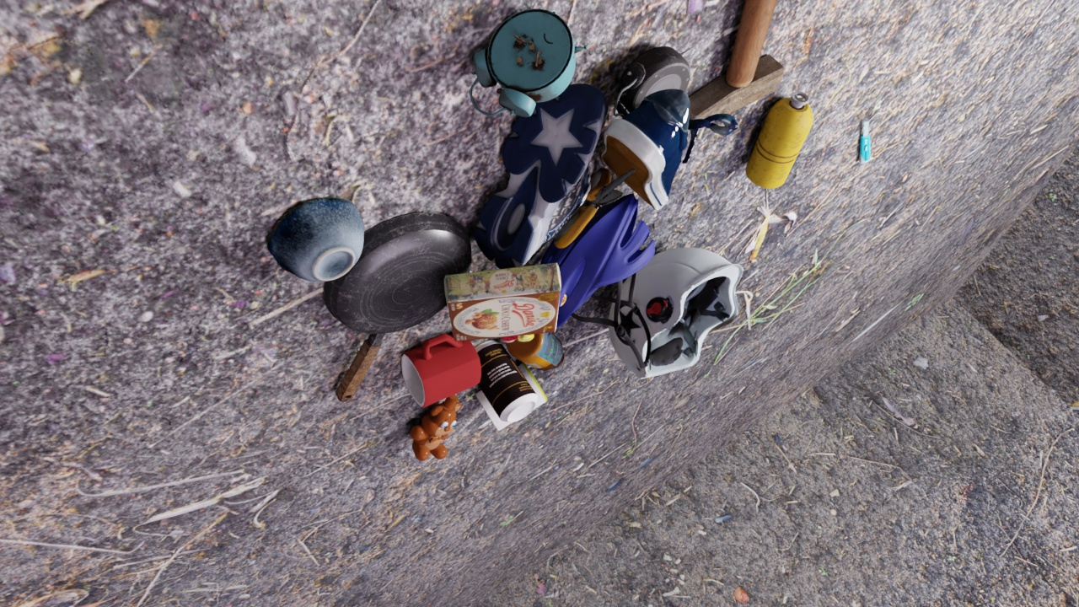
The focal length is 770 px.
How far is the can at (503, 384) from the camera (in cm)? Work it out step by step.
Edge pixels: (475, 345), (525, 417)
Actual size across the view: about 14.3 cm
Apparent size = sqrt((525 - 475)^2 + (417 - 345)^2) = 88 px
Distance = focal length * actual size / apparent size = 770 * 14.3 / 88 = 125.1 cm
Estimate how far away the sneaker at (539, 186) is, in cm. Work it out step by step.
Edge pixels: (575, 83), (511, 267)
Actual size across the view: about 24.5 cm
Apparent size = sqrt((575 - 511)^2 + (267 - 83)^2) = 195 px
Distance = focal length * actual size / apparent size = 770 * 24.5 / 195 = 96.7 cm
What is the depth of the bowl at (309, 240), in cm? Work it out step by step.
Edge pixels: (265, 240), (364, 240)
Actual size across the view: about 10.8 cm
Apparent size = 364 - 265 = 99 px
Distance = focal length * actual size / apparent size = 770 * 10.8 / 99 = 84.0 cm
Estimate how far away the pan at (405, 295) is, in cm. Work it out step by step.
Edge pixels: (336, 389), (471, 257)
Actual size across the view: about 25.1 cm
Apparent size = sqrt((471 - 336)^2 + (389 - 257)^2) = 189 px
Distance = focal length * actual size / apparent size = 770 * 25.1 / 189 = 102.3 cm
